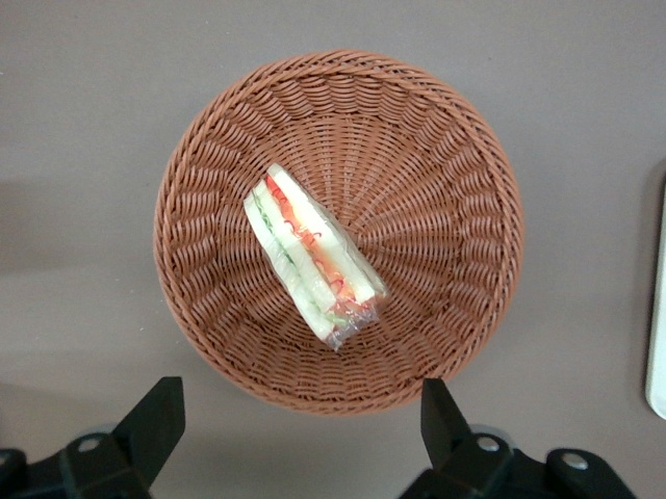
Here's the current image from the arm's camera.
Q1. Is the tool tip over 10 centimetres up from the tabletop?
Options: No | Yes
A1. Yes

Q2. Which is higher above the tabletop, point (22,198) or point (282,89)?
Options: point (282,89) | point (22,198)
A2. point (282,89)

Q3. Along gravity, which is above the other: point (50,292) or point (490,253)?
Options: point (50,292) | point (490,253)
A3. point (490,253)

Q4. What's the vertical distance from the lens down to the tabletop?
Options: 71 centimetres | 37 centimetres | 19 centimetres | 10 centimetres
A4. 37 centimetres

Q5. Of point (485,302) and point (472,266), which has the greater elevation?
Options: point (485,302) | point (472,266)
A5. point (485,302)

